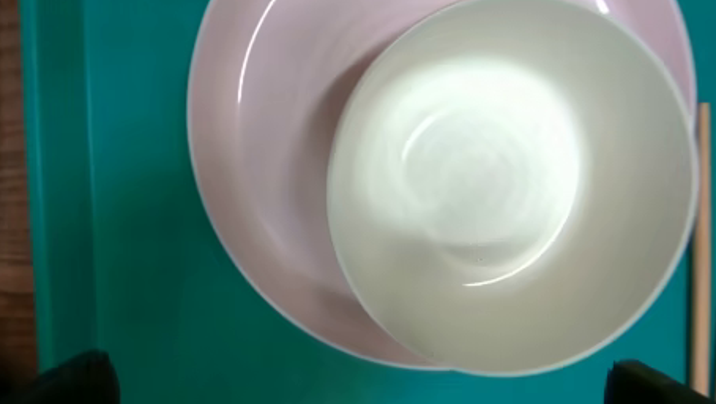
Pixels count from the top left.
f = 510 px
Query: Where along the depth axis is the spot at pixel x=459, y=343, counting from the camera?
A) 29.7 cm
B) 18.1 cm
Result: B) 18.1 cm
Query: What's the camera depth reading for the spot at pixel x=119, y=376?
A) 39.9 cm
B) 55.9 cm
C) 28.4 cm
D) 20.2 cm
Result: D) 20.2 cm
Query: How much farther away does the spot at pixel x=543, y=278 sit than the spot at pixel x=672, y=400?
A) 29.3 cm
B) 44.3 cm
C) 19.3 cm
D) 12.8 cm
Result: D) 12.8 cm
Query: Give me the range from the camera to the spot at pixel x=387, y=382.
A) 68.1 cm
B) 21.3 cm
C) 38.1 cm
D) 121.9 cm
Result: B) 21.3 cm
